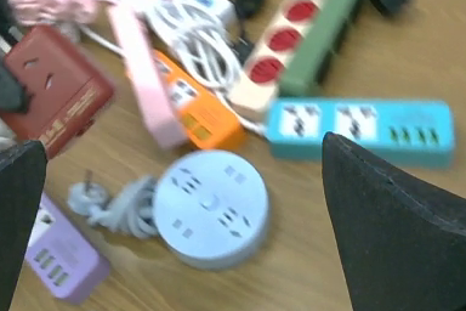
Operator: To stop the red DELIXI cube adapter from being pushed sideways into the blue power strip at (408, 133), which side of the red DELIXI cube adapter should a stopper go on, left or right, as the camera sees it?
Robot: right
Operator: If the red DELIXI cube adapter gets towed away from the middle of the image, which side goes last, left or right?
Robot: right
Operator: To line the purple USB strip at (68, 264) up vertically with the blue power strip at (408, 133) in the picture, must the purple USB strip at (68, 264) slide to the left?
Robot: no
Operator: To set a cup down right next to the purple USB strip at (68, 264), which side of the image should it go on, left or right?
Robot: left
